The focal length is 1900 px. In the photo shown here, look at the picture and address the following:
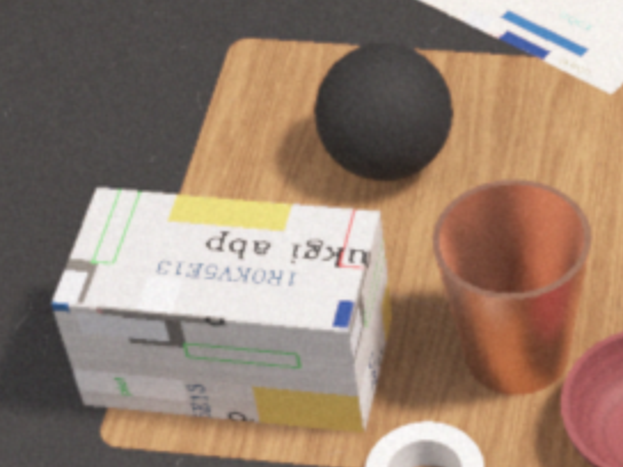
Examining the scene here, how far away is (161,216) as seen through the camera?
32.59 inches

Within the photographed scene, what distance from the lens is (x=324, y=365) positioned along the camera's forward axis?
79.6 cm

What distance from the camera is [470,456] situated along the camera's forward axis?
0.790m

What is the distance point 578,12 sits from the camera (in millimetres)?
992

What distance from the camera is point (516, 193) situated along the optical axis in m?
0.812

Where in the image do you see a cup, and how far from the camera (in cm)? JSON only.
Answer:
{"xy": [514, 257], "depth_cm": 83.6}

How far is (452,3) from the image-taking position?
1007 millimetres

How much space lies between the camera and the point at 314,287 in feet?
2.597

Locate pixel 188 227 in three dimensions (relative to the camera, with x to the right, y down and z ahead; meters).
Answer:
(-0.052, -0.003, 0.822)

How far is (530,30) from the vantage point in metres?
0.987
